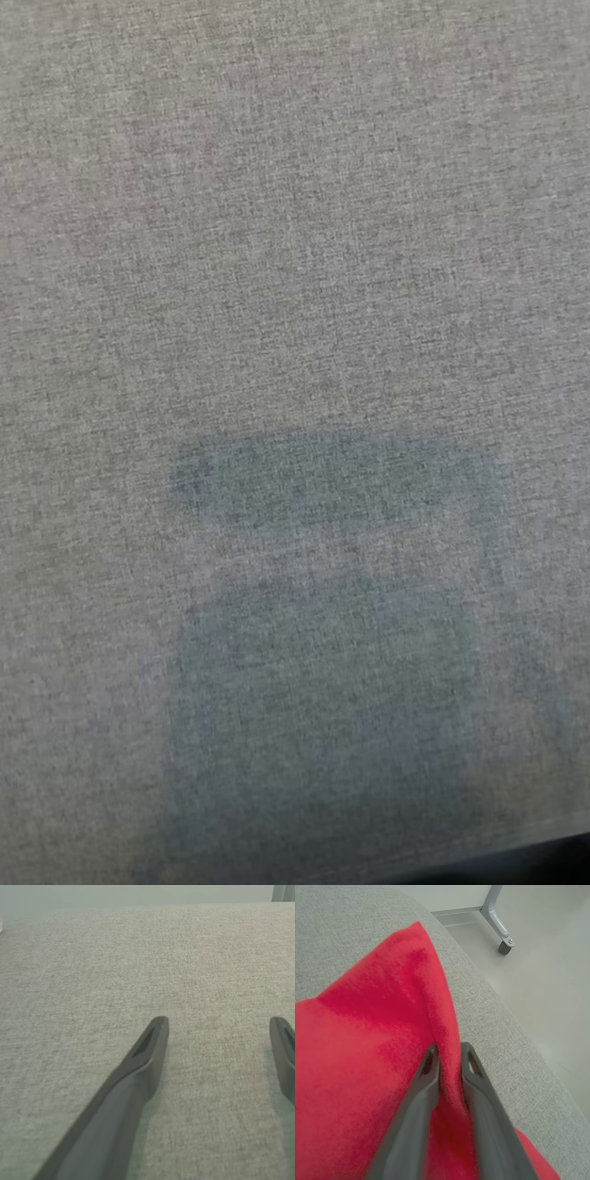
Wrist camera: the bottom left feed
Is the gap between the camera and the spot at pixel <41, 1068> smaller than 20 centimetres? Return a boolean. true
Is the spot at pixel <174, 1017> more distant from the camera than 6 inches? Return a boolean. false
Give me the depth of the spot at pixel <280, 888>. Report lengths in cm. 50.6 centimetres
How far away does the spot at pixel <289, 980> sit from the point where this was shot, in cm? 12.9 centimetres
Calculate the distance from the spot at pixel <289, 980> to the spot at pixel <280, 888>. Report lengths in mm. 536 millimetres
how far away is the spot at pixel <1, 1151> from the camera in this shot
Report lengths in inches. 3.8 inches
